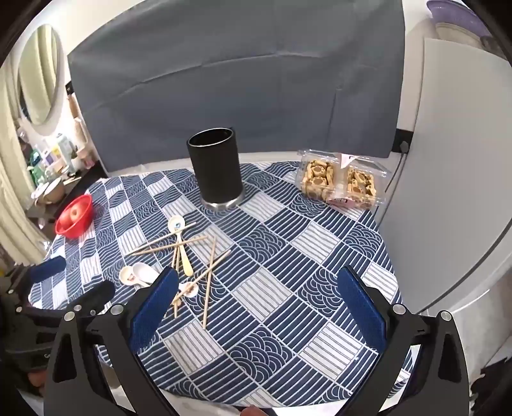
Rotating the image by a half turn, which half holds the white spoon seen at (176, 221), left or right?
Right.
After mirroring the image left-to-right, is the white spoon seen at (176, 221) on the left or right side?
Right.
